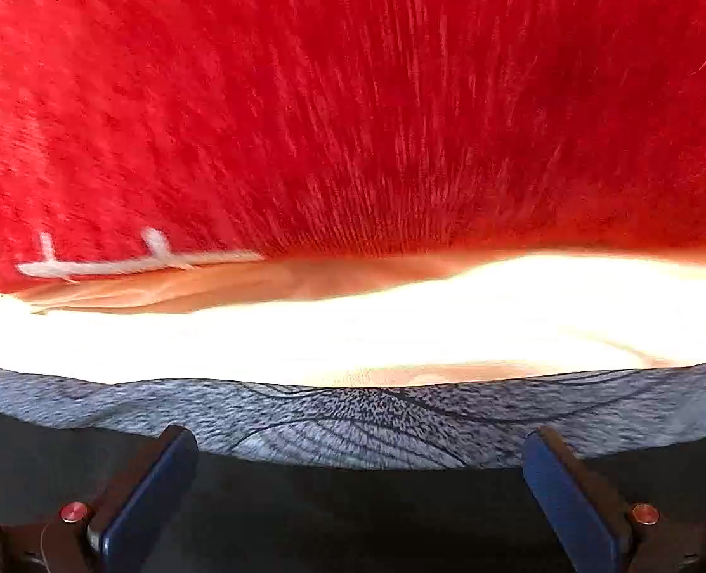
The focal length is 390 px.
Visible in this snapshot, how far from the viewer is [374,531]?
118 millimetres

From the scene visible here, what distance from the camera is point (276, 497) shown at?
0.131 meters

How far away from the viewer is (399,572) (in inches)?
4.17

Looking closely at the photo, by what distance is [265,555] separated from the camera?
116mm

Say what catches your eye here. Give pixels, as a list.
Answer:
- red blanket (354, 73)
- pale cream sheet (417, 315)

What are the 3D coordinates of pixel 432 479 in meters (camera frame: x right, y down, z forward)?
(0.029, 0.068, 0.126)

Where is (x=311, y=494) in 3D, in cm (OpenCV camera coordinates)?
(-1.5, 7.7, 13.0)

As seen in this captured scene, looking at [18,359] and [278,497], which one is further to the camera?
[18,359]

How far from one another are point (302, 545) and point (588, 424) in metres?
0.115

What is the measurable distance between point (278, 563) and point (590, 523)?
0.346 feet

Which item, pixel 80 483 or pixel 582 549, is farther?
pixel 80 483

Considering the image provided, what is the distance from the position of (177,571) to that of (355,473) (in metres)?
0.084

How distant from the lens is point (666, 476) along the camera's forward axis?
0.100 m

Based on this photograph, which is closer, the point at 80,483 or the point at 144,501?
the point at 144,501

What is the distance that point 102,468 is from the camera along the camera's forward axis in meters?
0.150

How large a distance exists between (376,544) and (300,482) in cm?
3.7

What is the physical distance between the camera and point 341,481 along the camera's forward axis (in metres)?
0.131

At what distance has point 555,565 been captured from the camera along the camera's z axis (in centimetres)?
9.5
